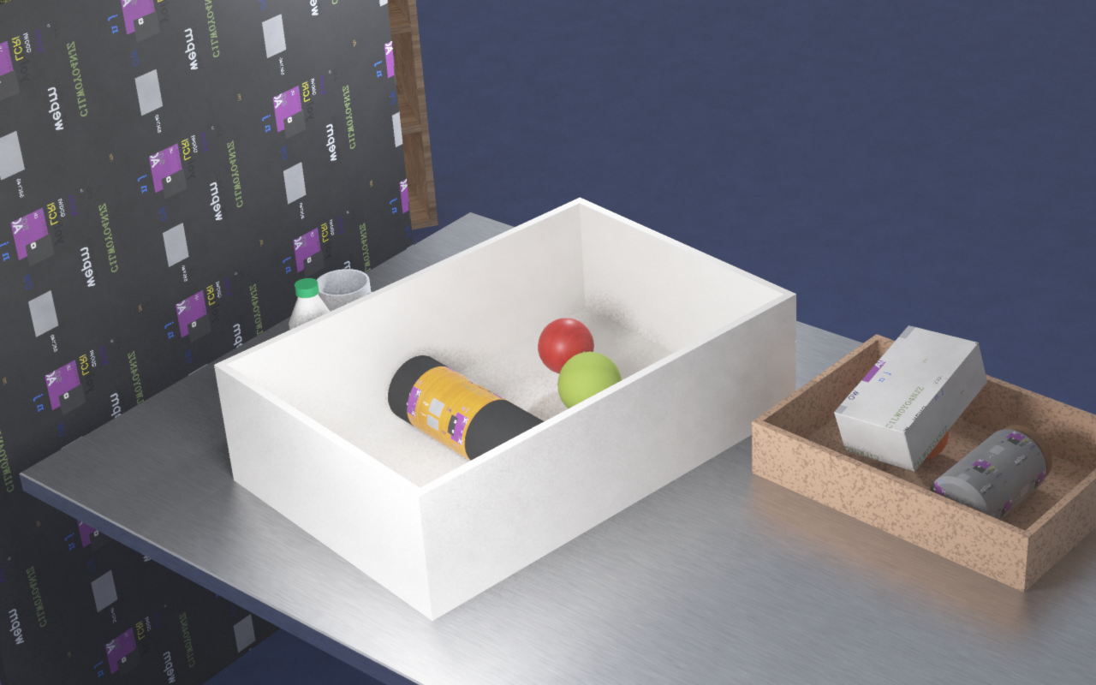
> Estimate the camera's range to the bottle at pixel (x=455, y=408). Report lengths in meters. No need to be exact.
2.4 metres
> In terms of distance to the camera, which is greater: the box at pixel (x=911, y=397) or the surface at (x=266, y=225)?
The surface at (x=266, y=225)
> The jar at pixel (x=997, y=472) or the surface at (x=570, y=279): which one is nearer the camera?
The jar at pixel (x=997, y=472)
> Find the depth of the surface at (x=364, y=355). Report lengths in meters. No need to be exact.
2.5 metres
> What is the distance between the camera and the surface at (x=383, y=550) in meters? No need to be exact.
2.2 metres
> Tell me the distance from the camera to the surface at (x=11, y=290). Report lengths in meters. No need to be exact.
2.6 metres
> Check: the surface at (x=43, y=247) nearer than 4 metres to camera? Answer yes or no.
Yes
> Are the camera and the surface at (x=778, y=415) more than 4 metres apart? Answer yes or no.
No
